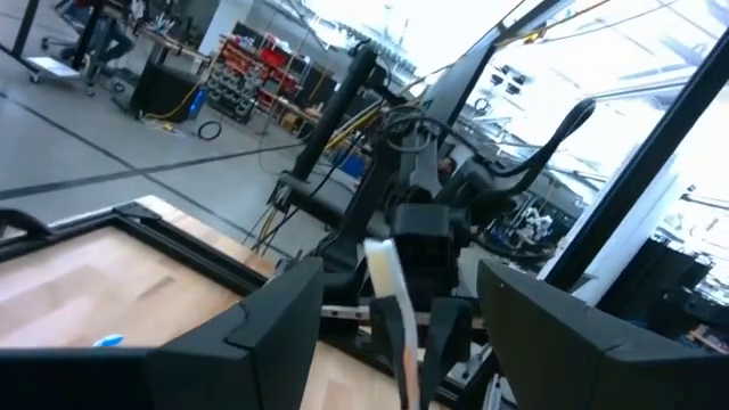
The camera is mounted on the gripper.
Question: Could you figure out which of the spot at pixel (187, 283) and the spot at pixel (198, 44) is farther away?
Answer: The spot at pixel (198, 44).

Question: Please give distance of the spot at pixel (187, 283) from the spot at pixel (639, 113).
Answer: 474 cm.

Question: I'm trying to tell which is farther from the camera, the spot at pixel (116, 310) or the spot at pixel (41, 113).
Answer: The spot at pixel (41, 113).

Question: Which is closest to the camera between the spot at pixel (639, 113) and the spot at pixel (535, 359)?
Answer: The spot at pixel (535, 359).

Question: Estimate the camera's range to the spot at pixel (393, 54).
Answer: 470 cm.

